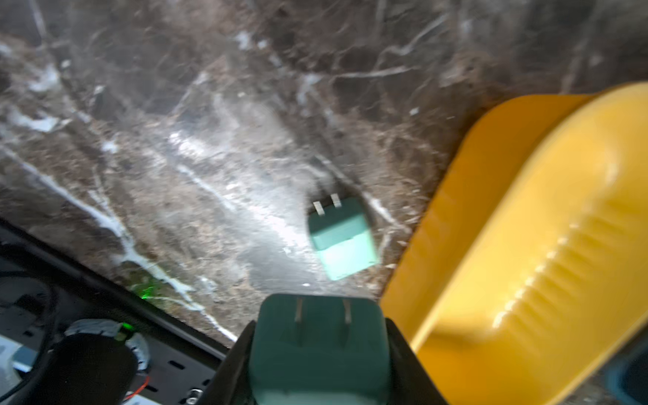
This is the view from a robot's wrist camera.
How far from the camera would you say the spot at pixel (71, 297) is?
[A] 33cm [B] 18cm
[B]
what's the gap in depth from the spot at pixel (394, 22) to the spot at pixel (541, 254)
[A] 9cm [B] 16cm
[A]
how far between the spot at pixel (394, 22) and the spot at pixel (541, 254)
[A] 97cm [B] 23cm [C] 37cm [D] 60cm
[B]
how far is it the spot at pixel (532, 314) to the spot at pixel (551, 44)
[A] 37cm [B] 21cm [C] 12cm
[B]
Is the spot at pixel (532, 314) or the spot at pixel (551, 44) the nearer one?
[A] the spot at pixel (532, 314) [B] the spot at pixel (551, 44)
[B]
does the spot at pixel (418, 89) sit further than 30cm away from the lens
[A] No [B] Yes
[A]
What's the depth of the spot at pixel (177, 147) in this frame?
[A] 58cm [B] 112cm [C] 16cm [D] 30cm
[C]
